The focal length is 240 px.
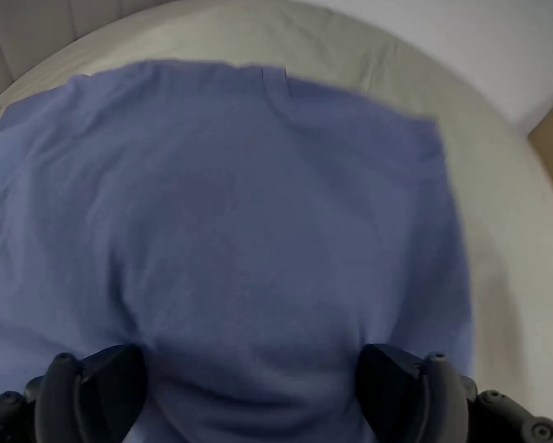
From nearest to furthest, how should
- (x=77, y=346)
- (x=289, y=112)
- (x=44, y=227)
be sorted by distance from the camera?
(x=77, y=346)
(x=44, y=227)
(x=289, y=112)

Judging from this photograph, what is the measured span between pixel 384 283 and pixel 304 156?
0.108m

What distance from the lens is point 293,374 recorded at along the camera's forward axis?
111 millimetres

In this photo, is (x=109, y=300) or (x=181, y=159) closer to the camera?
(x=109, y=300)

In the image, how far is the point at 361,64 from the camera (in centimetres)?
28.5

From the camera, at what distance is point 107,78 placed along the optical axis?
19.9cm

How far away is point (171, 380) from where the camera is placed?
101 mm

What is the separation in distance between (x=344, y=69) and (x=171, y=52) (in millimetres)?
207

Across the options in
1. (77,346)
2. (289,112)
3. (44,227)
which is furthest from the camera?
(289,112)

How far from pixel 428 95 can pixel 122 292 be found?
18.27 inches

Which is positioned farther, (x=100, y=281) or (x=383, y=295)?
(x=383, y=295)

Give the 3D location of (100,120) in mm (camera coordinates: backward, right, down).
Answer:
(-170, -162, -101)

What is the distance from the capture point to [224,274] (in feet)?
0.416

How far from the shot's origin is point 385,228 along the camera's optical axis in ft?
0.546

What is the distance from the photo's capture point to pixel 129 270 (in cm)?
12.0

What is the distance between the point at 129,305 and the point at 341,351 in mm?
127

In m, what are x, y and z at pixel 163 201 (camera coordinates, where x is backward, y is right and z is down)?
(-0.140, -0.072, -0.014)

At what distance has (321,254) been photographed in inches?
5.67

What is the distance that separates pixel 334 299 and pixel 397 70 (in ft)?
1.341

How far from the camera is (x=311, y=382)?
110 millimetres

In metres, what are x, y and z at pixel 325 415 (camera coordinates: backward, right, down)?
(-0.103, 0.032, 0.110)

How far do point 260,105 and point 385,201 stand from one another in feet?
0.446

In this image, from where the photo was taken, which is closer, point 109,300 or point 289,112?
point 109,300
